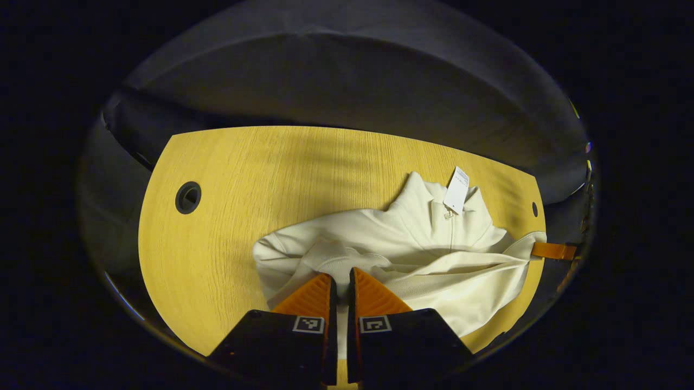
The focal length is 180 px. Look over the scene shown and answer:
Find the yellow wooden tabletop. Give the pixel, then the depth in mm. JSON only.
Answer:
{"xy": [227, 179], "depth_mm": 202}

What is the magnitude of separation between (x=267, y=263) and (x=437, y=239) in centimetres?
20.4

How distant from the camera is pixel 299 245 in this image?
0.168 m

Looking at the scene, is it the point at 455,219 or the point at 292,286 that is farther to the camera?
the point at 455,219

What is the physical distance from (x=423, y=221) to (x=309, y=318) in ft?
0.611

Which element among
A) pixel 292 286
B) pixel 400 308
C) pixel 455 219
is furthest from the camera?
pixel 455 219

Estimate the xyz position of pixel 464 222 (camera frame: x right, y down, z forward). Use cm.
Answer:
(18.1, 4.0, 21.8)

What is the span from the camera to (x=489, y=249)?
20.4cm

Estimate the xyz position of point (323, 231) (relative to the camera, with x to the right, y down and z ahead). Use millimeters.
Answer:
(-24, 38, 176)

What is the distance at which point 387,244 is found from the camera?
18.4 centimetres

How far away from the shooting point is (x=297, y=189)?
0.214 m

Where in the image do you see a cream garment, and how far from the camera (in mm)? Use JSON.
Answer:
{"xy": [412, 238], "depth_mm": 192}

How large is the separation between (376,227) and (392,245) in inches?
1.23

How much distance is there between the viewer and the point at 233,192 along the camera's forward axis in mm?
199

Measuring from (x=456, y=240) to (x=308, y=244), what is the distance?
197 millimetres

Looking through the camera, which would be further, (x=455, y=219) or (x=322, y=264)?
(x=455, y=219)

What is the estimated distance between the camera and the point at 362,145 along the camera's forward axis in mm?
250

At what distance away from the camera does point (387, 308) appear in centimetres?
7.4

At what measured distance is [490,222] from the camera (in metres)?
0.226
